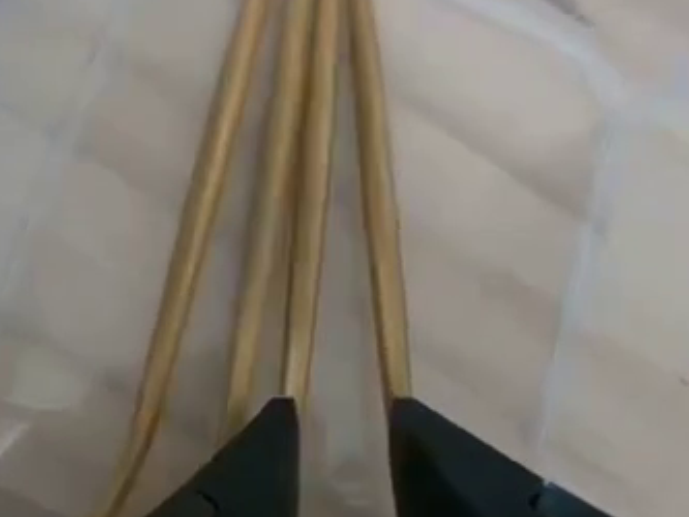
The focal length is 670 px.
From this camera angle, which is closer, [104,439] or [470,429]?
[104,439]

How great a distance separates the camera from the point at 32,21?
0.15 m

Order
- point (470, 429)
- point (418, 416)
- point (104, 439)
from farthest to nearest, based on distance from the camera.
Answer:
point (470, 429) > point (104, 439) > point (418, 416)

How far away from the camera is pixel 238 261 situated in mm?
144

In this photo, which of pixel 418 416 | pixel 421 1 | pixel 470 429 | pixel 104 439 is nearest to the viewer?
pixel 418 416

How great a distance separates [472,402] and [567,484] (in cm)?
2.9

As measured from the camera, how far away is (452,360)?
152 millimetres

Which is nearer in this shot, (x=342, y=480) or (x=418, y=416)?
(x=418, y=416)

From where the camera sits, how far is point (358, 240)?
153mm

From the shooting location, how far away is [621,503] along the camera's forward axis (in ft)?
0.51

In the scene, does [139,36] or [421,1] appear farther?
[421,1]

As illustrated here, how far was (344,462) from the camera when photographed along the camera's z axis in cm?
13.9

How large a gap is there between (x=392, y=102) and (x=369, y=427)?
7.7 centimetres

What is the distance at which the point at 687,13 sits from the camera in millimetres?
195

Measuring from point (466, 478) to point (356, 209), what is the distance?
0.09 m

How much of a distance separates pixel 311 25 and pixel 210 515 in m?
0.13

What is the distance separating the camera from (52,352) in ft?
0.43

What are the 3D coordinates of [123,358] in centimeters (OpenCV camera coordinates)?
(-4.6, 2.1, 13.4)

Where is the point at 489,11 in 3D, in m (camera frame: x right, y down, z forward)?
(0.036, -0.062, 0.178)

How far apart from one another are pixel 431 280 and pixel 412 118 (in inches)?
1.55

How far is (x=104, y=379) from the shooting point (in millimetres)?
132

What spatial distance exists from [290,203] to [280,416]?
0.07m

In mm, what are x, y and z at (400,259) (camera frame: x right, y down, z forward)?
(12, 0, 153)
